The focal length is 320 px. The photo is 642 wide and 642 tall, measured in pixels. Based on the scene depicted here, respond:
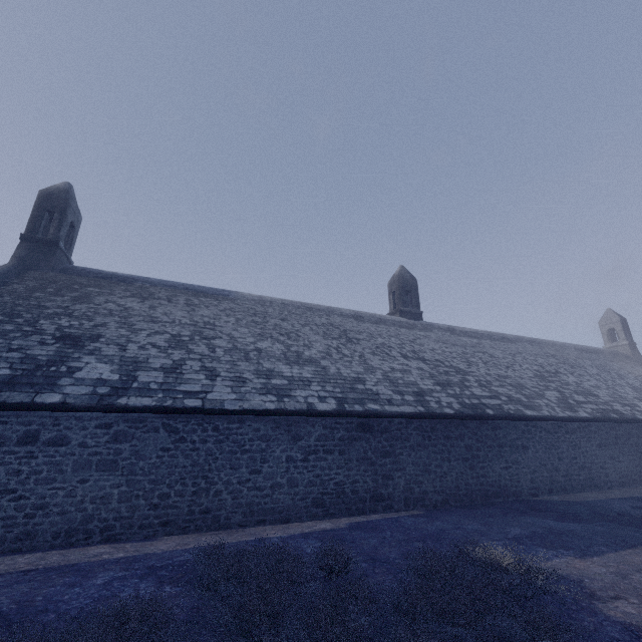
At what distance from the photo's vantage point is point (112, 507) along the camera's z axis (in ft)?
23.5

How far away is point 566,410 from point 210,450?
14840mm

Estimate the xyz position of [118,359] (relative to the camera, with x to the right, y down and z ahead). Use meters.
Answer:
(-5.77, 1.10, 9.16)

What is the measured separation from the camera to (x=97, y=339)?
31.9ft

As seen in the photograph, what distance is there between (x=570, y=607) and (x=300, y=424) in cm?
642

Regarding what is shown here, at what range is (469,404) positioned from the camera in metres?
12.3

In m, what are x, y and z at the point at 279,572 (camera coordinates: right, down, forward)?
(-0.60, 3.59, 4.59)

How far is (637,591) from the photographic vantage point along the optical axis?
4879 millimetres

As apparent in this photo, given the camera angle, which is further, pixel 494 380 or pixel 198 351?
pixel 494 380

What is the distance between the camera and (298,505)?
28.4 ft

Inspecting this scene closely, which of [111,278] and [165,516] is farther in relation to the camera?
[111,278]

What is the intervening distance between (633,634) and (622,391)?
20069 millimetres

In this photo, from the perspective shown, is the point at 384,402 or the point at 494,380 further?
the point at 494,380

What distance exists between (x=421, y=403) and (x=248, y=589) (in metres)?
8.58

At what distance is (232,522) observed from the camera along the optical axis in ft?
26.1

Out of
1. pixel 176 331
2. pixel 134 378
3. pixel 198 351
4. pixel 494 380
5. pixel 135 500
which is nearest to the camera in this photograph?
pixel 135 500

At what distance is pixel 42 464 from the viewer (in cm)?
694

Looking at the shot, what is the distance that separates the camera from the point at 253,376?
1016cm

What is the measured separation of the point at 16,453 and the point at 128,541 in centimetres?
303

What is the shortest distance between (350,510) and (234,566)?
17.4 feet

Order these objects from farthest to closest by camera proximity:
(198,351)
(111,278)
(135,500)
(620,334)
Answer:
1. (620,334)
2. (111,278)
3. (198,351)
4. (135,500)

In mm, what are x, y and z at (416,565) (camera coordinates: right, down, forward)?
(1423, 3629, 4770)

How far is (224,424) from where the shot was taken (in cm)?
855
